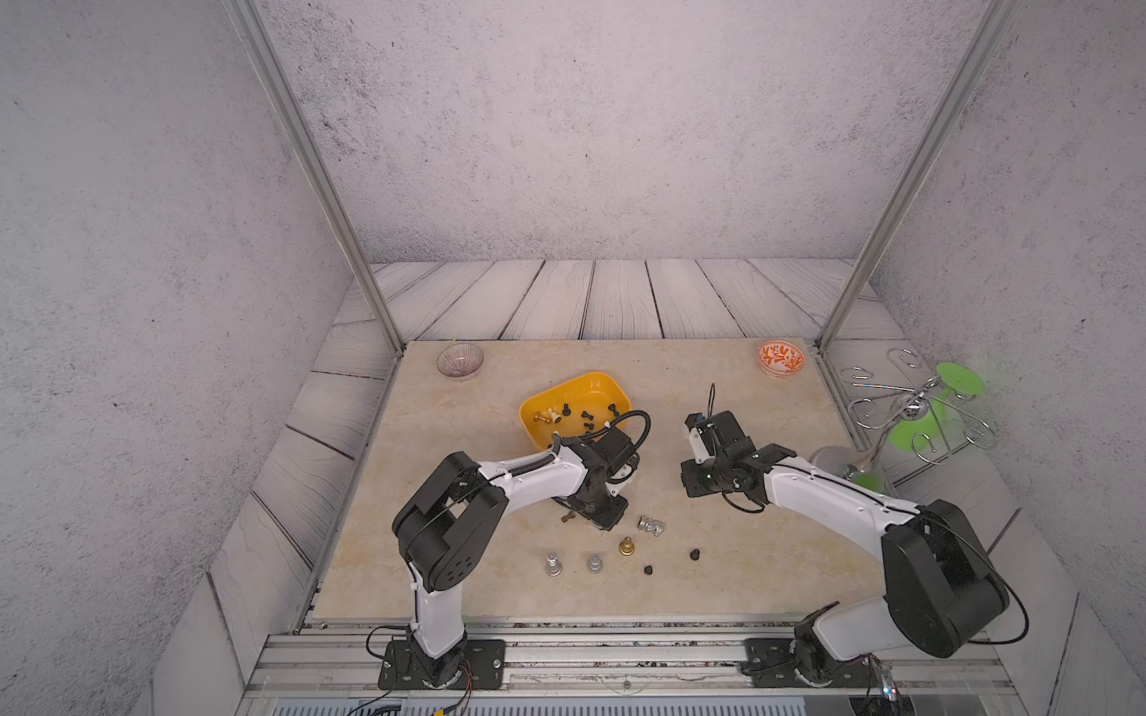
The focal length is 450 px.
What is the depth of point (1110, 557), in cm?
58.8
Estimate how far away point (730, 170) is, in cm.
92.2
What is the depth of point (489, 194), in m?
0.956
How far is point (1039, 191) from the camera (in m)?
0.673
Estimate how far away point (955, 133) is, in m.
0.822
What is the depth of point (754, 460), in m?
0.649
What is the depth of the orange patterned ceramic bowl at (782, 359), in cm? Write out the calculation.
Physical span ≈ 11.3 cm
Edge pixels: (758, 359), (805, 359)
Apparent span = 805 - 758 = 47 px
Depth = focal length · physical span / apparent span = 450 · 11.3 / 47 = 108.2 cm
